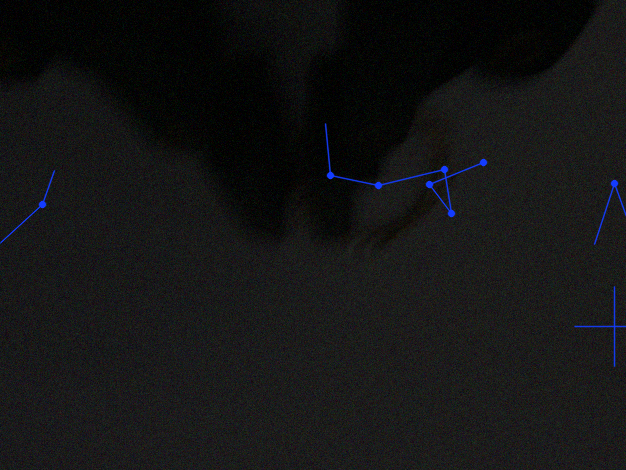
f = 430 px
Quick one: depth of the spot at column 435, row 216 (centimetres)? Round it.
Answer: 13
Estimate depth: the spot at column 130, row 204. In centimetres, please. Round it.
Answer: 11
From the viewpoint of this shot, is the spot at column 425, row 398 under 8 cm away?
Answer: Nope.
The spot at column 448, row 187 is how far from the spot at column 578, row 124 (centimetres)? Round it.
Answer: 4
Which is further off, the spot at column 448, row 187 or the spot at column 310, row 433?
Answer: spot at column 310, row 433
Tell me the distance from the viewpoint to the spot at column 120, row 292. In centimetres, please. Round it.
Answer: 13
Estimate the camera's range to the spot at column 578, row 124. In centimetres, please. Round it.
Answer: 12
